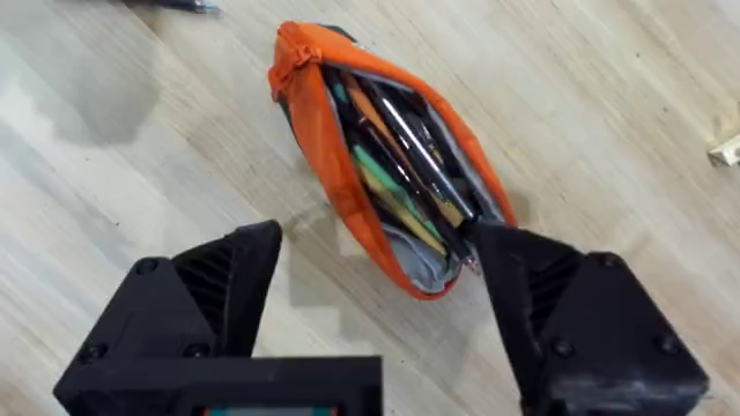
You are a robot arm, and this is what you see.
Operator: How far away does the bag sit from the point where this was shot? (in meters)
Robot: I'd estimate 0.264 metres.
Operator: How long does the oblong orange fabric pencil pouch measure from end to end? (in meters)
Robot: That's around 0.224 metres.
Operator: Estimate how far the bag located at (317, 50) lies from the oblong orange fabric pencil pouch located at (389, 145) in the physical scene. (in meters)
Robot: I get 0.090 metres.
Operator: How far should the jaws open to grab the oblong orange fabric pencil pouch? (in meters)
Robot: I'd put it at 0.098 metres.
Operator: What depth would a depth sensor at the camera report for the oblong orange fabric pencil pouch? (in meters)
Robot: Close to 0.321 metres.
